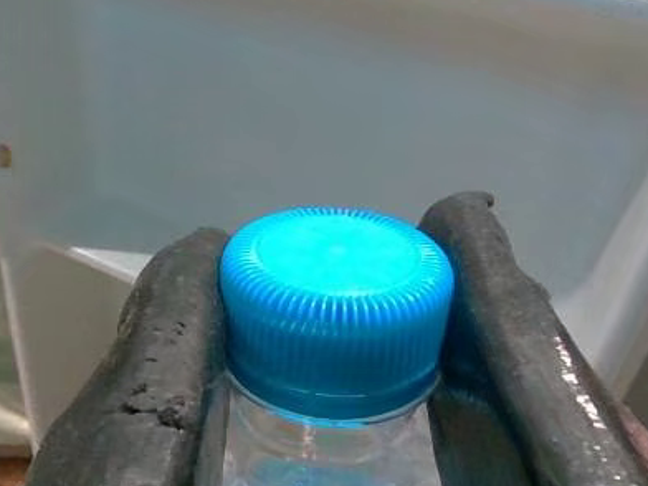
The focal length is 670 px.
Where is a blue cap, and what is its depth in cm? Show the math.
Location: (336, 304)
Edges: (224, 307), (447, 320)
Size in the image = sqrt((447 - 224)**2 + (320 - 307)**2) = 223 px
True size ~ 2.7 cm
Distance from the camera = focal length * true size / size in the image = 670 * 2.7 / 223 = 8.1 cm
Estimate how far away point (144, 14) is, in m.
0.36
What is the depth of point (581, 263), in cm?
30.7
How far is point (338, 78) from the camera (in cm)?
32.9
